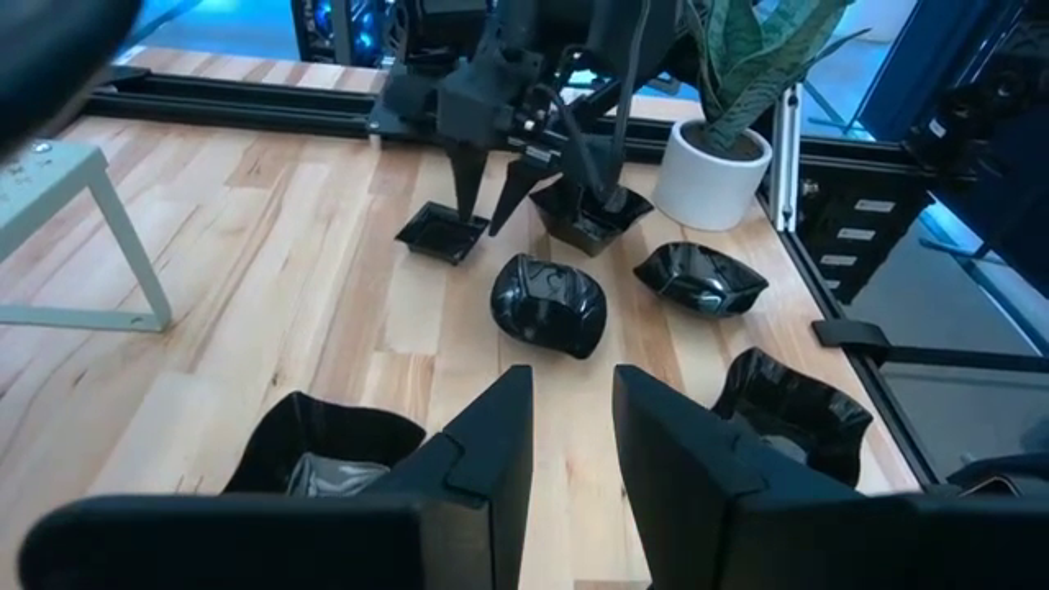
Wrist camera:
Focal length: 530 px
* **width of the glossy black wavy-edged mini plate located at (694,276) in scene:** 0.090 m
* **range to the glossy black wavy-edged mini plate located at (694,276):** 0.435 m
